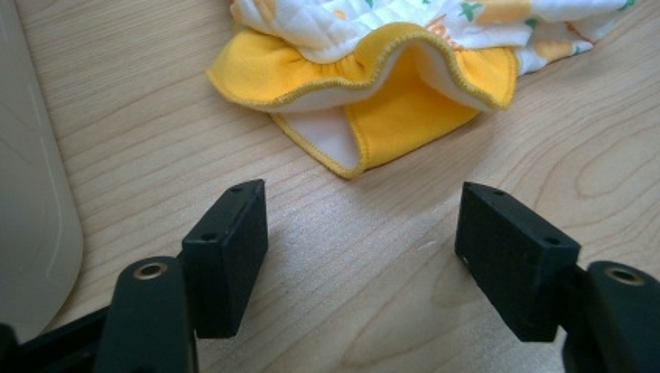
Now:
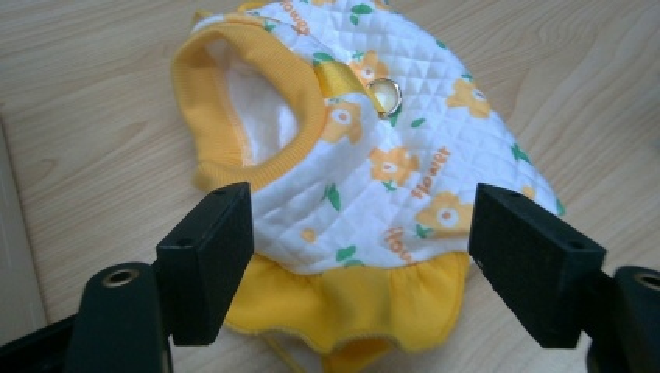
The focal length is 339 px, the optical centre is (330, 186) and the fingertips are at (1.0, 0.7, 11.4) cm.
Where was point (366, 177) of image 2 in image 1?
out of view
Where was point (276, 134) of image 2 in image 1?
out of view
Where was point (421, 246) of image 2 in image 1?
[465, 34]
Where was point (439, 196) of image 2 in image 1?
out of view
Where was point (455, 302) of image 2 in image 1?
[506, 91]
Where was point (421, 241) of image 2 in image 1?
[466, 26]
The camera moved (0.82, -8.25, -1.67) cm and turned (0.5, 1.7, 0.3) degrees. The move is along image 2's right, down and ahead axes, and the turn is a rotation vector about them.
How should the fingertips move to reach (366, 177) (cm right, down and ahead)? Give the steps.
In image 1: out of view, so can't triangulate
Depth: about 16.9 cm
Right of the camera = (x - centre x) * depth / focal length = (366 - 330) * 16.9 / 339 = 1.8 cm
Down from the camera = (y - centre y) * depth / focal length = (177 - 186) * 16.9 / 339 = -0.4 cm
From the fingertips = (right, down, depth) - fingertips = (1.8, -0.4, 16.9) - (1.0, 0.7, 11.4) = (0.8, -1.1, 5.5) cm
Would the fingertips close on that exact spot? no
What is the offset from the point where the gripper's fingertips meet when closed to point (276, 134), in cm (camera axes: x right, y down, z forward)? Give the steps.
In image 1: out of view, so can't triangulate
Depth: about 17.2 cm
Right of the camera = (x - centre x) * depth / focal length = (276 - 330) * 17.2 / 339 = -2.7 cm
Down from the camera = (y - centre y) * depth / focal length = (134 - 186) * 17.2 / 339 = -2.6 cm
From the fingertips = (right, down, depth) - fingertips = (-2.7, -2.6, 17.2) - (1.0, 0.7, 11.4) = (-3.7, -3.3, 5.8) cm
Would the fingertips close on that exact spot? no
